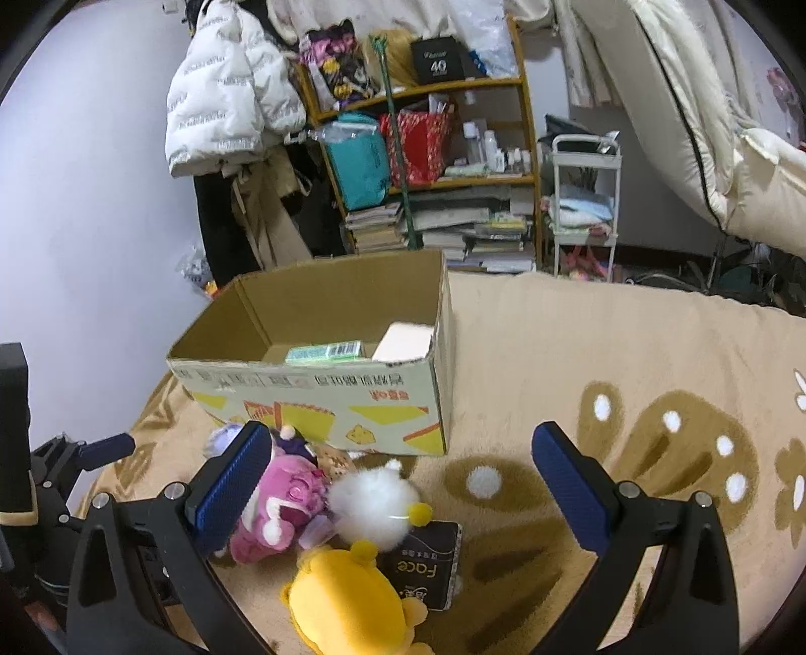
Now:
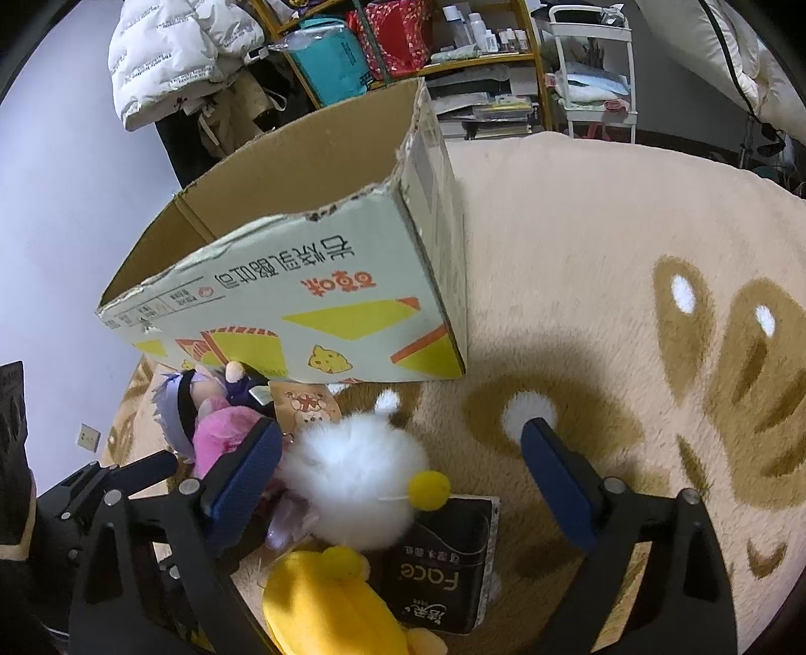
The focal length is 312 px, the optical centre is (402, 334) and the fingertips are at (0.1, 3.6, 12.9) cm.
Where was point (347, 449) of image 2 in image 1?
[374, 486]
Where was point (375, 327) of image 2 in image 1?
[399, 419]
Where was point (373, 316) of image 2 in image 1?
[400, 413]
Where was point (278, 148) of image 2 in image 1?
[330, 273]
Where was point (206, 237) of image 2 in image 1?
[254, 321]
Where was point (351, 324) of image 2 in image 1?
[386, 416]
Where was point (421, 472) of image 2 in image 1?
[417, 503]
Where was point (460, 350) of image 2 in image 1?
[445, 438]
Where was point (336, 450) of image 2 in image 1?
[367, 486]
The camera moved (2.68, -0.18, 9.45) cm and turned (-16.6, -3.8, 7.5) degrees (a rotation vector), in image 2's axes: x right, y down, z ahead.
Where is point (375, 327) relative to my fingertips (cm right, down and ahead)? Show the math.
Match in image 1: (399, 419)
Lens distortion: small
Corrected for the turn = (399, 419) rotated by (16.6, 3.8, -7.5) degrees = (424, 325)
Disparity in x = 424 - 375 = 49 px
Pixels from centre = 424 - 402 = 22 px
Depth = (focal length * move right - pixels from centre * move ahead) / disparity = (312 * 2.68 - 22 * 9.45) / 49 = (836.16 - 207.9) / 49 = 628.26 / 49 = 12.8 cm
Right of the camera = (x - centre x) * depth / focal length = (375 - 402) * 12.8 / 312 = -1.1 cm
Down from the camera = (y - centre y) * depth / focal length = (327 - 334) * 12.8 / 312 = -0.3 cm
Offset = (right, down, depth) - fingertips = (-1.1, -0.3, 12.8) - (0.1, 3.6, 12.9) = (-1.2, -3.9, -0.1) cm
Between the fingers? no
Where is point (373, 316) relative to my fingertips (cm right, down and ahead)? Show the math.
Match in image 1: (400, 413)
Lens distortion: small
Corrected for the turn = (400, 413) rotated by (16.6, 3.8, -7.5) degrees = (425, 320)
Disparity in x = 425 - 373 = 52 px
Pixels from centre = 425 - 402 = 23 px
Depth = (focal length * move right - pixels from centre * move ahead) / disparity = (312 * 2.68 - 23 * 9.45) / 52 = (836.16 - 217.35) / 52 = 618.81 / 52 = 11.9 cm
Right of the camera = (x - centre x) * depth / focal length = (373 - 402) * 11.9 / 312 = -1.1 cm
Down from the camera = (y - centre y) * depth / focal length = (316 - 334) * 11.9 / 312 = -0.7 cm
Offset = (right, down, depth) - fingertips = (-1.1, -0.7, 11.9) - (0.1, 3.6, 12.9) = (-1.2, -4.3, -1.0) cm
Between the fingers? no
